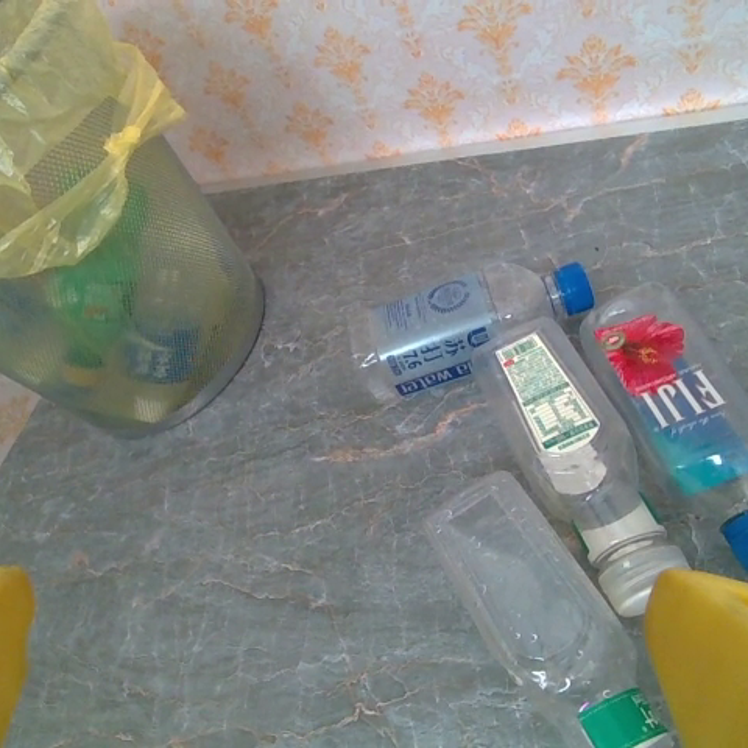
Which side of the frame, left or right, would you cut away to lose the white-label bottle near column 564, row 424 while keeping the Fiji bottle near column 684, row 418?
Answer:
left
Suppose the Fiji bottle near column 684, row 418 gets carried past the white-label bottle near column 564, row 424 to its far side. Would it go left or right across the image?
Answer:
left
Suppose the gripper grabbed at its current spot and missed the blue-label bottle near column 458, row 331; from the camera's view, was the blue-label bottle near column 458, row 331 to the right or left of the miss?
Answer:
right
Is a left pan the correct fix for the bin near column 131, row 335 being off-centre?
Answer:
yes
